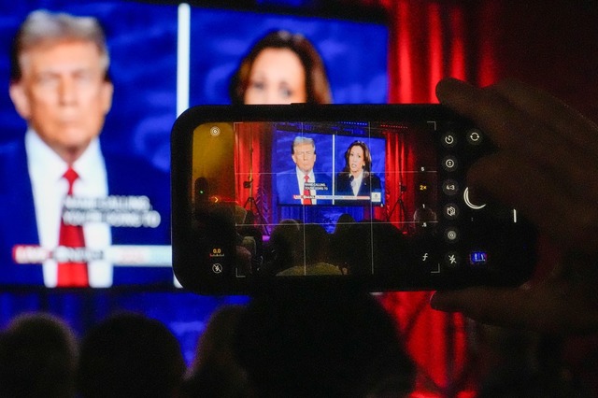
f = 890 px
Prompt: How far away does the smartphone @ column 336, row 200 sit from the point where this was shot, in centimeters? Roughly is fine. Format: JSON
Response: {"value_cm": 38}

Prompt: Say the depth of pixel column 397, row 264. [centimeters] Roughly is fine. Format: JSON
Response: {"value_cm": 38}

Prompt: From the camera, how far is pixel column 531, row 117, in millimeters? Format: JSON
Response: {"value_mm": 325}

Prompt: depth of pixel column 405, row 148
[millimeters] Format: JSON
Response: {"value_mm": 381}

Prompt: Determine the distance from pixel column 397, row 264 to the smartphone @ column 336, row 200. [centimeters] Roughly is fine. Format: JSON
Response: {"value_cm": 4}

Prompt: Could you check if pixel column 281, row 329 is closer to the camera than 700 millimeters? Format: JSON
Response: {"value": true}

